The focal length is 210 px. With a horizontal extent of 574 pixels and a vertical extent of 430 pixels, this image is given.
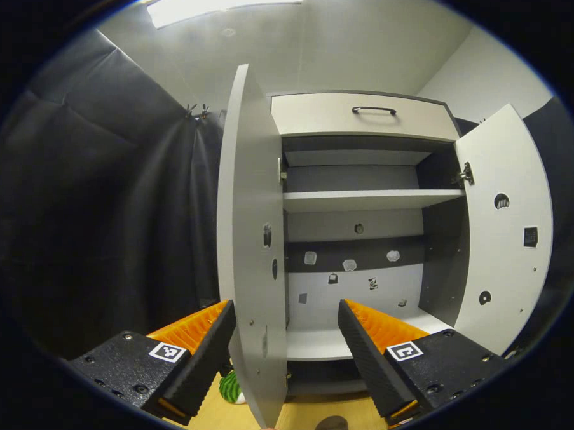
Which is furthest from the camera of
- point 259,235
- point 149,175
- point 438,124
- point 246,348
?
point 149,175

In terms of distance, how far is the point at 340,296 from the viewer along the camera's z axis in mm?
679

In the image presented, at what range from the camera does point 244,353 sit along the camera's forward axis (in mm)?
157

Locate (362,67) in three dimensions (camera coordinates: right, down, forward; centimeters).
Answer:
(66.9, -147.0, 124.1)

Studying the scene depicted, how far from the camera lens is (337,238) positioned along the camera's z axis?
708mm

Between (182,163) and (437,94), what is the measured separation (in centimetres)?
211.0

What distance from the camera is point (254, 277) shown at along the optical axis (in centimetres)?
22.1

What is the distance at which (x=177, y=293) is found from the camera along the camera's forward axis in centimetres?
62.7

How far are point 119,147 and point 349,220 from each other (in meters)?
0.813

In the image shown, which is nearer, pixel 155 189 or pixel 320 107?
pixel 320 107

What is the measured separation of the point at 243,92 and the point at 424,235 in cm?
76.3

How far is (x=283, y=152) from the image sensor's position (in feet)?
1.823

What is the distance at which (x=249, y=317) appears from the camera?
190 mm

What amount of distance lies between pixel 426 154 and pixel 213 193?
33.31 inches

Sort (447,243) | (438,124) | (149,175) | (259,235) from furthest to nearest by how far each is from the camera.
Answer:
(149,175) → (447,243) → (438,124) → (259,235)

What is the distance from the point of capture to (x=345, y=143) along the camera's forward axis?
0.478 metres

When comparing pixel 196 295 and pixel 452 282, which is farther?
pixel 196 295

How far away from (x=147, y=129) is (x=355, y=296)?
1022 millimetres

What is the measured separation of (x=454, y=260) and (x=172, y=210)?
0.978 meters

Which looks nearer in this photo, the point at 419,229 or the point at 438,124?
the point at 438,124

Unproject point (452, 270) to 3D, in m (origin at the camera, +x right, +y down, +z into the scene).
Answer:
(0.492, 0.192, 0.436)

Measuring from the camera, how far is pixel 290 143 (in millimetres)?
488

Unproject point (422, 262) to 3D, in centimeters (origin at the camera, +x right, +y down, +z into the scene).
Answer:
(52.4, 21.2, 64.2)
